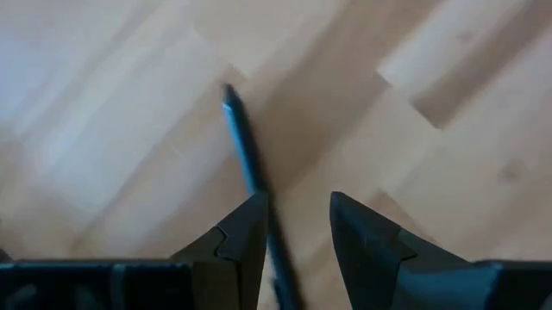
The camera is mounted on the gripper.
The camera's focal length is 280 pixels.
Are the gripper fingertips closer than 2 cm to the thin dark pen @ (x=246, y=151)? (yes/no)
no
